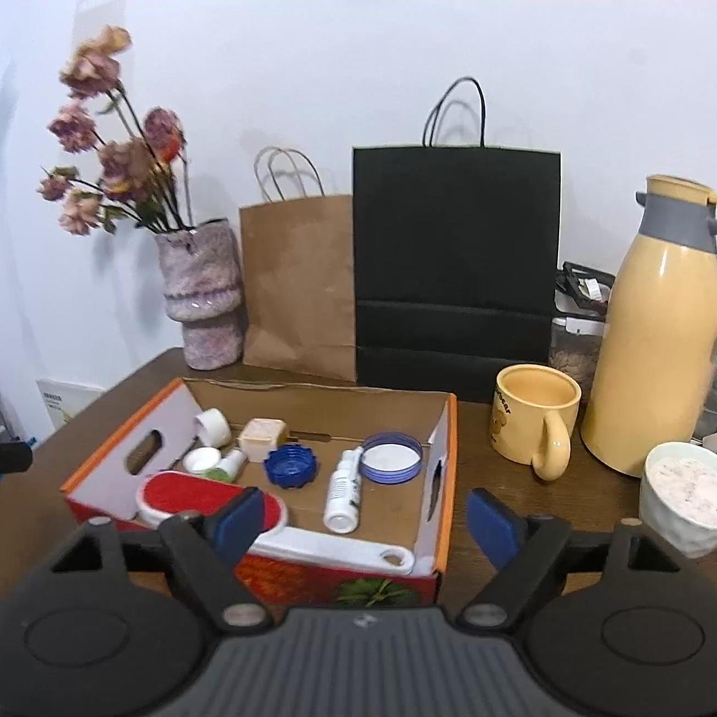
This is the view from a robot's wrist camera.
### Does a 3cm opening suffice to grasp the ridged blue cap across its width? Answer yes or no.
no

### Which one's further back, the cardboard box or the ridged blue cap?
the ridged blue cap

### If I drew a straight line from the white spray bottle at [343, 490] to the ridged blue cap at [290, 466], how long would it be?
approx. 7.1cm

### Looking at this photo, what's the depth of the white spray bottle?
approx. 36.1cm

